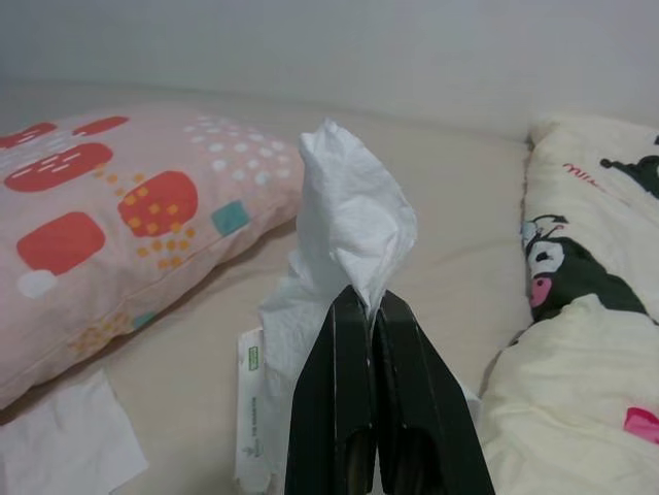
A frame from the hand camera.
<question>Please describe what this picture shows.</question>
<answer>A black gripper holds a crumpled white tissue over a beige padded surface, with a patterned pink pillow on the left and cream fabric with cartoon prints on the right.</answer>
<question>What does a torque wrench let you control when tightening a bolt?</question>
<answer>How much torque is applied</answer>
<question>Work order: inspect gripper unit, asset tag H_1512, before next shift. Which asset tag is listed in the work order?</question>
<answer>The asset tag listed is H_1512.</answer>
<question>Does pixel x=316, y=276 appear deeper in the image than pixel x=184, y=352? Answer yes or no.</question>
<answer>no</answer>
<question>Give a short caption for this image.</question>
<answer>Gripper lifting a tissue near a pillow</answer>
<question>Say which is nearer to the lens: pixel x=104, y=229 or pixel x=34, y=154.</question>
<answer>pixel x=104, y=229</answer>
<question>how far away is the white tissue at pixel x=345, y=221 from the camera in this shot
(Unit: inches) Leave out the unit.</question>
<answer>4.2</answer>
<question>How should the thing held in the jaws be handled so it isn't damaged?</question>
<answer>Grip lightly and avoid tugging.</answer>
